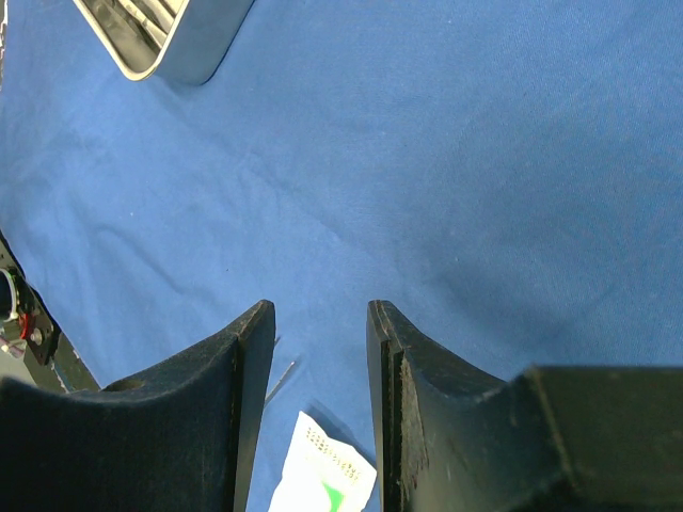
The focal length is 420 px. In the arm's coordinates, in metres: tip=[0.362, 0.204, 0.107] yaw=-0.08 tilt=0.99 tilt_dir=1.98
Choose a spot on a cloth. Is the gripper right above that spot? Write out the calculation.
Cloth: at (456, 160)
Where the gripper would land: (413, 286)
Gap right in the picture ≈ 0.022 m
Gap up in the picture ≈ 0.062 m
Picture right, in the arm's axes = (cos(yaw), sin(yaw)) = (cos(-0.08), sin(-0.08)) = (0.997, -0.080)
Picture up, in the arm's axes = (-sin(yaw), cos(yaw)) = (0.080, 0.997)
Move = gap right × picture right + gap up × picture up = 0.022 × (0.997, -0.080) + 0.062 × (0.080, 0.997) = (0.027, 0.060) m
New position = tip + move = (0.362, 0.204) + (0.027, 0.060) = (0.389, 0.264) m
Distance to move = √(0.027² + 0.060²) = 0.066 m
Lined up (within 0.02 m)? 0.066 ≥ 0.02, so no
